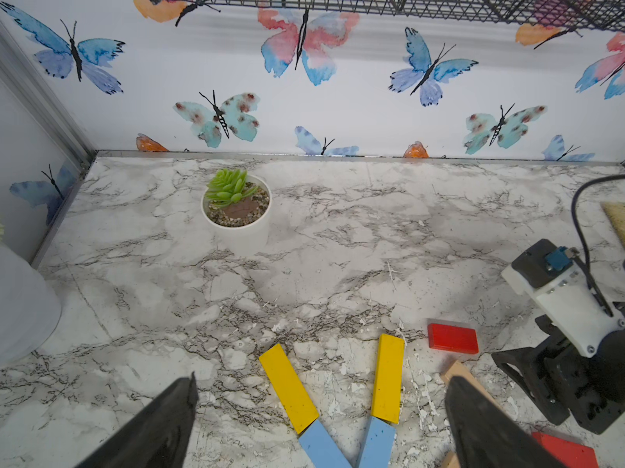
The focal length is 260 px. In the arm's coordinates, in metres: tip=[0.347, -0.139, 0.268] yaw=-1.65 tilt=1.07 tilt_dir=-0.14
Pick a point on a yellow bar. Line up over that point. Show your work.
Yellow bar: pixel (297, 403)
Going straight down, the gripper lands at: (291, 415)
Gap right in the image ~ 0.006 m
Gap up in the image ~ 0.011 m
Image right, in the arm's axes = (cos(yaw), sin(yaw)) = (cos(-1.65), sin(-1.65)) = (-0.079, -0.997)
Image up, in the arm's axes = (-sin(yaw), cos(yaw)) = (0.997, -0.079)
Move = gap right * image right + gap up * image up = 0.006 * (-0.079, -0.997) + 0.011 * (0.997, -0.079) = (0.010, -0.007) m
New position = tip + move = (0.347, -0.139) + (0.010, -0.007) = (0.357, -0.146) m
Length of the move = sqrt(0.010**2 + (-0.007)**2) = 0.012 m
Lined up before the move (within 0.02 m)? 0.012 < 0.02, so yes
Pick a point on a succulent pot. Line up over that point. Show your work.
Succulent pot: pixel (245, 239)
Going straight down, the gripper lands at: (291, 415)
Gap right in the image ~ -0.074 m
Gap up in the image ~ 0.190 m
Image right, in the arm's axes = (cos(yaw), sin(yaw)) = (cos(-1.65), sin(-1.65)) = (-0.079, -0.997)
Image up, in the arm's axes = (-sin(yaw), cos(yaw)) = (0.997, -0.079)
Move = gap right * image right + gap up * image up = -0.074 * (-0.079, -0.997) + 0.190 * (0.997, -0.079) = (0.195, 0.059) m
New position = tip + move = (0.347, -0.139) + (0.195, 0.059) = (0.542, -0.080) m
Length of the move = sqrt(0.195**2 + 0.059**2) = 0.204 m
Lined up before the move (within 0.02 m)? 0.204 >= 0.02, so no
